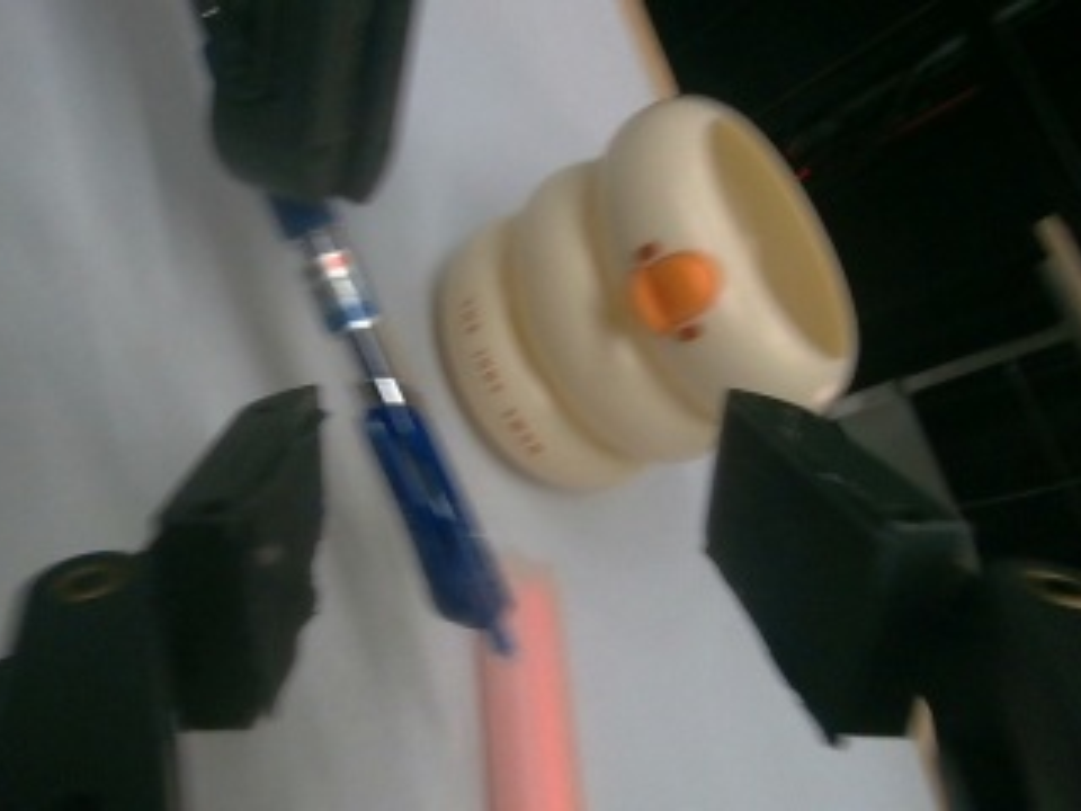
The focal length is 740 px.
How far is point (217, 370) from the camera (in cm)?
18.5
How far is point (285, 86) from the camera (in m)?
0.120
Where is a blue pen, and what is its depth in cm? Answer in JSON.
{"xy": [457, 566], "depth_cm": 14.3}
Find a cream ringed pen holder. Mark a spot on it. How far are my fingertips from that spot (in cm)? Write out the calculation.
Where the fingertips would meet: at (503, 448), depth ~ 11.2 cm
Cream ringed pen holder: at (646, 295), depth ~ 18.2 cm
Forward = object depth - fingertip depth = 18.2 - 11.2 = 7.0 cm
Right of the fingertips ~ 4.1 cm
Down from the fingertips ~ -3.4 cm
Straight-line distance = sqrt(forward**2 + right**2 + down**2) = sqrt(7.0**2 + 4.1**2 + (-3.4)**2) = 8.8 cm
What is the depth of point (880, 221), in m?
1.670
